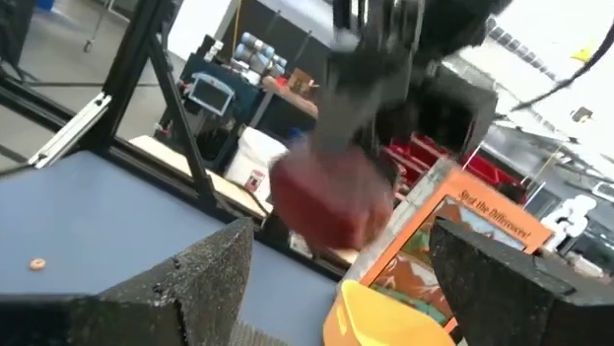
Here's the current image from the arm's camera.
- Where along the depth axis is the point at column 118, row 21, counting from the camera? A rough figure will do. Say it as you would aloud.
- four hundred twenty-three centimetres
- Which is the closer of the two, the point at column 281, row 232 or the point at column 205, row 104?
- the point at column 281, row 232
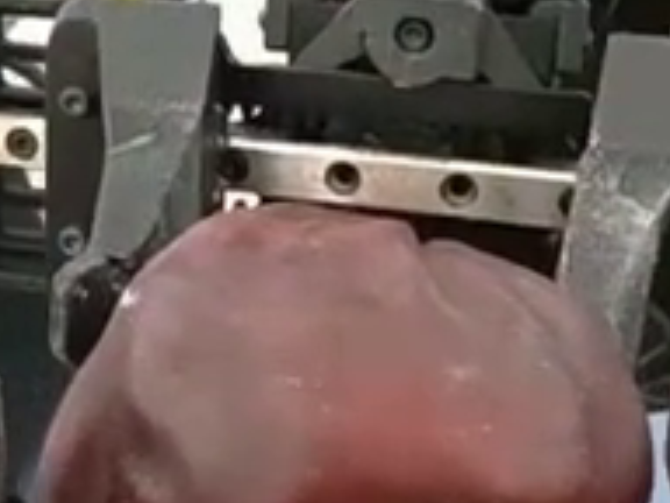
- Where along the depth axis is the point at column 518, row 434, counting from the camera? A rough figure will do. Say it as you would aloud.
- nine centimetres
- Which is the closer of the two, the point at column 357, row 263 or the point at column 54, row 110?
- the point at column 357, row 263
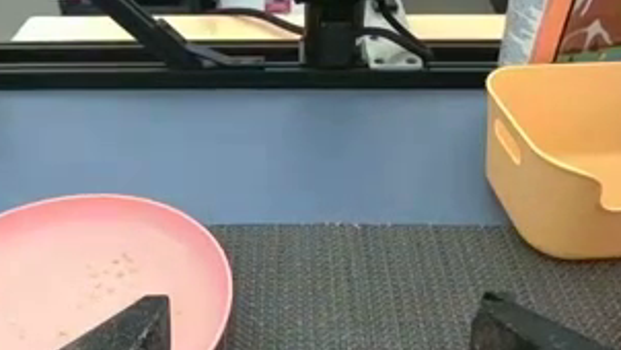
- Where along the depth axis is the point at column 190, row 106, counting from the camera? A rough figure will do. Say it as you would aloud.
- sixty centimetres
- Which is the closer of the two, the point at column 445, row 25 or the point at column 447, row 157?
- the point at column 447, row 157
